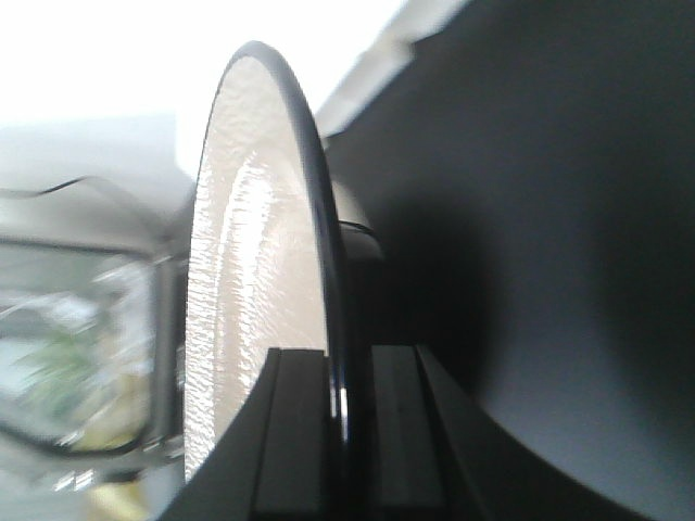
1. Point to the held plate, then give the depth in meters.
[255, 272], 0.256 m
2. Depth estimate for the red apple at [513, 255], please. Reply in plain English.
The camera can't see the red apple from here.
